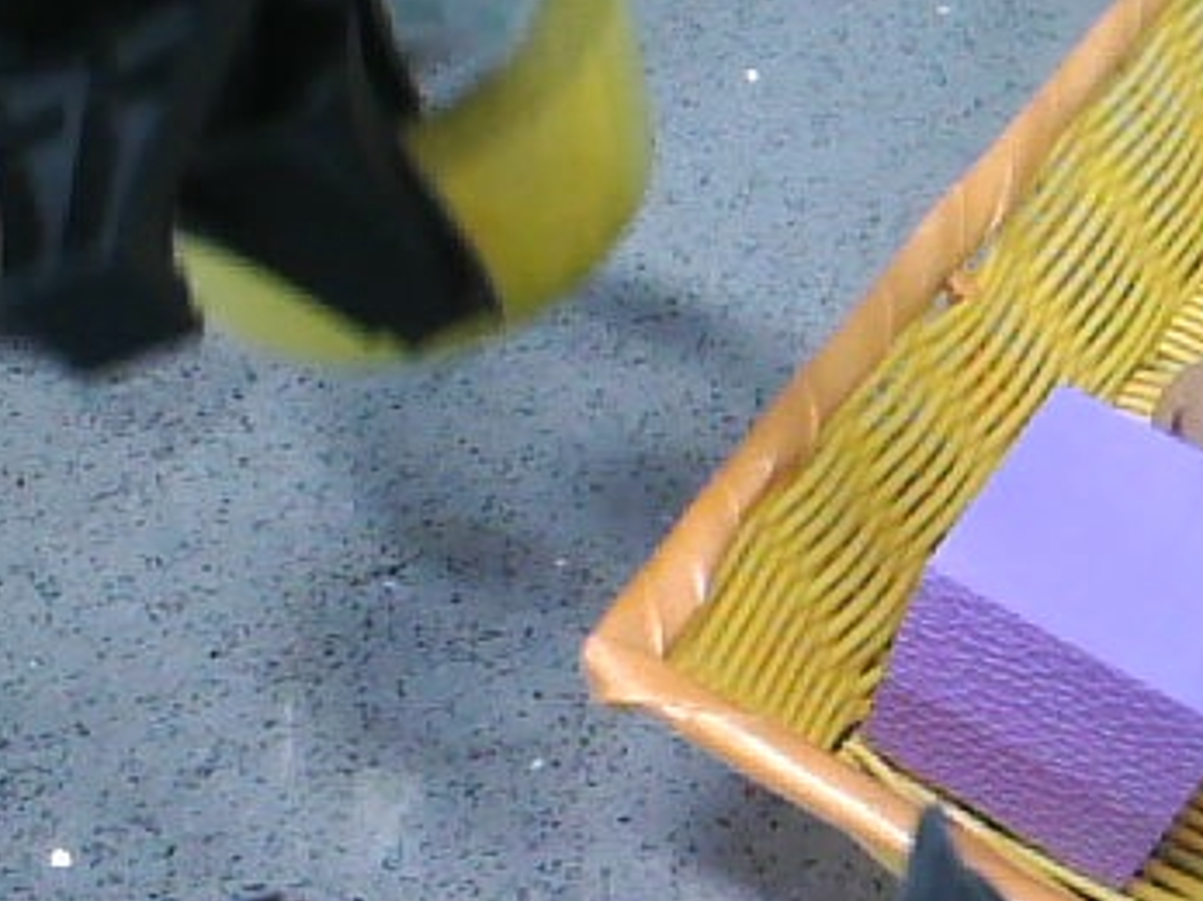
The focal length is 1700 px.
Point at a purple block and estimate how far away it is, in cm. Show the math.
Location: (1100, 618)
Opposite edges: (993, 815), (1191, 448)
Size in pixels = √((1191 − 993)² + (815 − 448)²) = 417 px
True size ≈ 8.0 cm
Depth = focal length × true size ÷ size in pixels = 1700 × 8.0 ÷ 417 = 32.6 cm
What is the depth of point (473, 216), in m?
0.308
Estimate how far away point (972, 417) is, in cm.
39.2
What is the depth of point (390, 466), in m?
0.433
